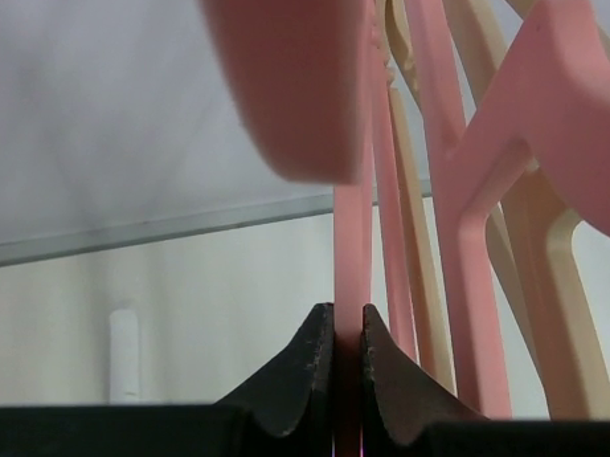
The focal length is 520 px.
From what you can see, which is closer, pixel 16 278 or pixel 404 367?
pixel 404 367

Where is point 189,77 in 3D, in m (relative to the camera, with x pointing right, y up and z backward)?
(-0.101, 0.133, -0.469)

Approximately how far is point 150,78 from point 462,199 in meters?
0.409

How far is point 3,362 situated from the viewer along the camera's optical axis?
0.569m

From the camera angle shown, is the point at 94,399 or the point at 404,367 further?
the point at 94,399

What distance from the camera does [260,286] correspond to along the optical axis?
63.1 cm

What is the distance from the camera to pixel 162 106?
0.493 m

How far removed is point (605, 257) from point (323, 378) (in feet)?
2.367

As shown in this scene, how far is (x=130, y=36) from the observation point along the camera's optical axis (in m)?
0.420

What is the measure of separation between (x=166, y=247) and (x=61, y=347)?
0.527 feet

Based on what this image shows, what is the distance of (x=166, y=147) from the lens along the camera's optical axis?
1.794ft

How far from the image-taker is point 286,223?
674 millimetres

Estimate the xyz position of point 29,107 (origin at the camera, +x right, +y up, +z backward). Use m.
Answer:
(-0.236, 0.103, -0.464)

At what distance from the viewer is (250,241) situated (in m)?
0.659

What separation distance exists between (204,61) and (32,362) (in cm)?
37.4

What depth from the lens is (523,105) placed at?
0.085m

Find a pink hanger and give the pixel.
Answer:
(352,225)
